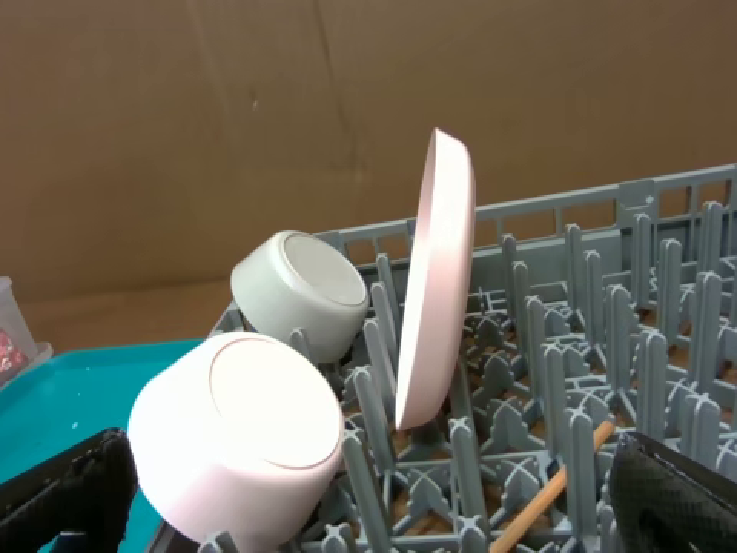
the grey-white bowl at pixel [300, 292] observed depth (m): 0.367
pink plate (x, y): [436, 277]
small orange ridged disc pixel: not in the image
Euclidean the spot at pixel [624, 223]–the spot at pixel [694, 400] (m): 0.254
